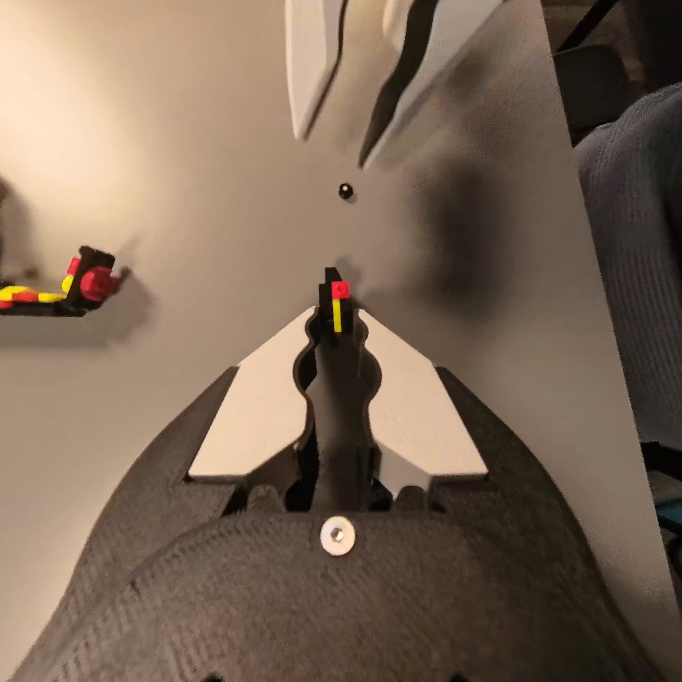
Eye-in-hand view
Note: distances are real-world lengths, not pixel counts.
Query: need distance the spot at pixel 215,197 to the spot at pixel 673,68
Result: about 72.6 inches
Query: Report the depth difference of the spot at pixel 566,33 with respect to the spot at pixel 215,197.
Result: about 35.7 inches
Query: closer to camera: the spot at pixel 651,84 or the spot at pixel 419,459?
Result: the spot at pixel 419,459
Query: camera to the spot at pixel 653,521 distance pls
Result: about 6.7 inches
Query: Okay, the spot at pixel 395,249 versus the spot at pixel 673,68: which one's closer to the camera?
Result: the spot at pixel 395,249
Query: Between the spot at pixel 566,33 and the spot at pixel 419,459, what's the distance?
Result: about 68.3 inches
